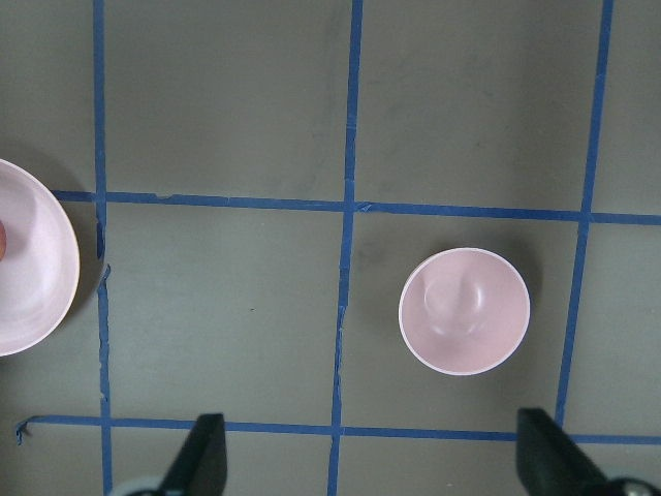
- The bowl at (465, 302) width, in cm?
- Maybe 12.1 centimetres.
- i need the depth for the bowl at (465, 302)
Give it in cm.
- Close to 49.5 centimetres.
